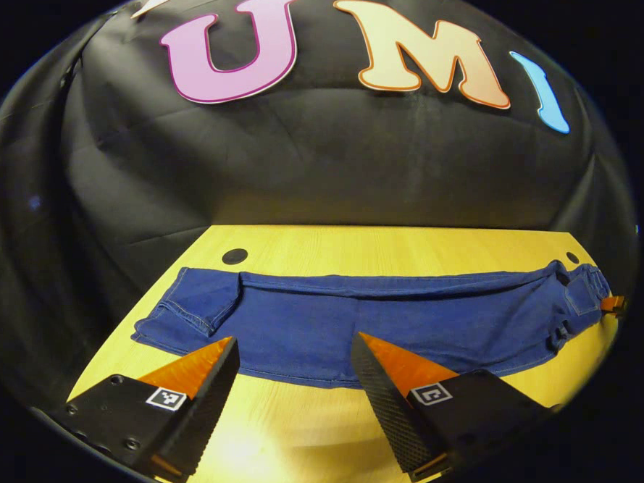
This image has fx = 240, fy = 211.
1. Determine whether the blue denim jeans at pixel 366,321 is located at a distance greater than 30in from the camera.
nope
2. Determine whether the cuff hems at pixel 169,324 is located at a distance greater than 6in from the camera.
yep
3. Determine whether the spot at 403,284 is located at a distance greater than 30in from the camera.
nope
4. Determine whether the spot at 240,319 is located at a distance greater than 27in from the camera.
nope
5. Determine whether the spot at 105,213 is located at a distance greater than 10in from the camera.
yep
